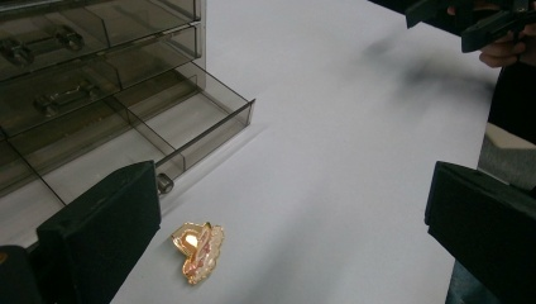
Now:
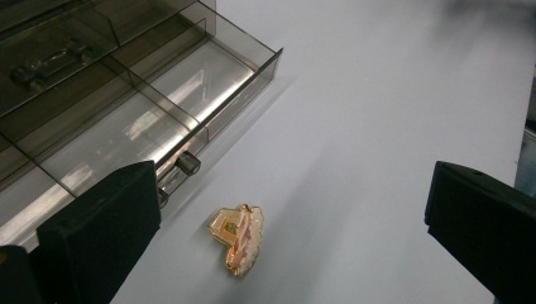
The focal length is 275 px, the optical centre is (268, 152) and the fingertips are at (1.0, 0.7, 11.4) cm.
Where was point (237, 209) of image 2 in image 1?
[200, 225]
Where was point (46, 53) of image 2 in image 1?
[63, 88]
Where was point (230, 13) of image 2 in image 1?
[219, 74]
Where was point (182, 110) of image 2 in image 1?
[169, 145]
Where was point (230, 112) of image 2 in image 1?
[206, 146]
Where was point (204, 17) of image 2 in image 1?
[195, 73]
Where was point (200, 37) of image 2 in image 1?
[191, 89]
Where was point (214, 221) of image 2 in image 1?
[177, 233]
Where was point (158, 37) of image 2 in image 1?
[156, 86]
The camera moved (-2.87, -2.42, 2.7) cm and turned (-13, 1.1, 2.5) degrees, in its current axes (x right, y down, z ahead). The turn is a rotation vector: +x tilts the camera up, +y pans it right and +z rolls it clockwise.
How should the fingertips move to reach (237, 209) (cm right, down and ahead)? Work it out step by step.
In image 1: (200, 225)
Lens distortion: small
Without the rotation = (200, 225) rotated by (13, -1.1, -2.5) degrees = (199, 164)
Disparity in y = 164 − 209 = -45 px
Pixels from centre = 164 − 152 = 12 px
Depth = (focal length × move down − pixels from centre × move ahead) ÷ disparity = (275 × (-2.42) − 12 × 2.7) ÷ (-45) = (-665.5 − 32.4) ÷ (-45) = -697.9 ÷ (-45) = 15.5 cm
Right of the camera = (x − centre x) × depth ÷ focal length = (237 − 268) × 15.5 ÷ 275 = -1.7 cm
Down from the camera = (y − centre y) × depth ÷ focal length = (209 − 152) × 15.5 ÷ 275 = 3.2 cm
Offset = (right, down, depth) − fingertips = (-1.7, 3.2, 15.5) − (1.0, 0.7, 11.4) = (-2.7, 2.5, 4.1) cm
Would closing now pinch that exact spot? no
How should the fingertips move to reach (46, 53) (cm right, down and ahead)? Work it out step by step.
In image 1: (63, 88)
Lens distortion: small
Without the rotation = (63, 88) rotated by (13, -1.1, -2.5) degrees = (33, 26)
Disparity in y = 26 − 53 = -27 px
Pixels from centre = 26 − 152 = -126 px
Depth = (focal length × move down − pixels from centre × move ahead) ÷ disparity = (275 × (-2.42) − (-126) × 2.7) ÷ (-27) = (-665.5 − (-340.2)) ÷ (-27) = -325.3 ÷ (-27) = 12.0 cm
Right of the camera = (x − centre x) × depth ÷ focal length = (46 − 268) × 12.0 ÷ 275 = -9.7 cm
Down from the camera = (y − centre y) × depth ÷ focal length = (53 − 152) × 12.0 ÷ 275 = -4.3 cm
Offset = (right, down, depth) − fingertips = (-9.7, -4.3, 12.0) − (1.0, 0.7, 11.4) = (-10.7, -5.0, 0.6) cm
Would closing now pinch that exact spot? no
